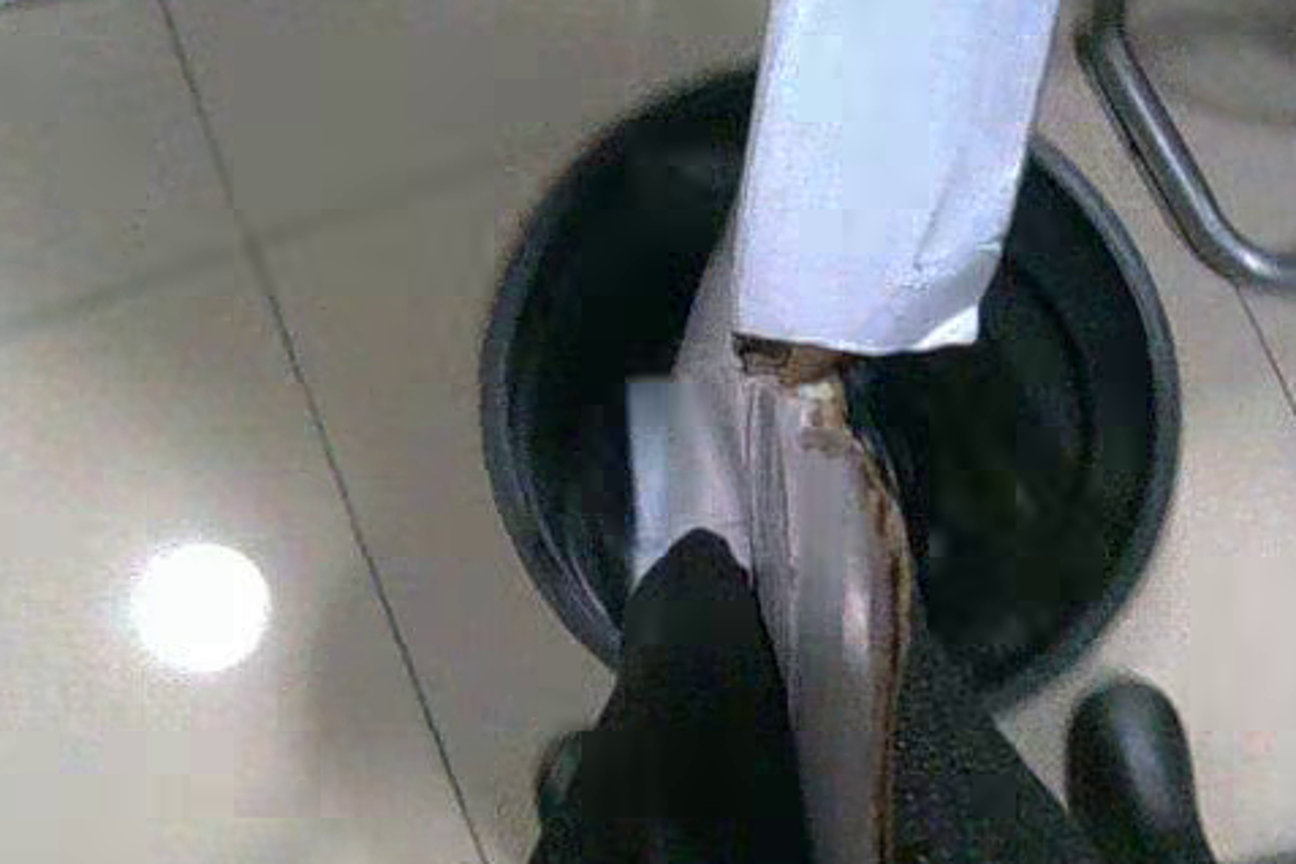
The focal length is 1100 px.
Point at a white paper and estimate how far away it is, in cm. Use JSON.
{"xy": [914, 9], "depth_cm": 7.4}
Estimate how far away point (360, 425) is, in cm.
62.8
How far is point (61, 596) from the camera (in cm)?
60.3
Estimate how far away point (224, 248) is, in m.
0.631
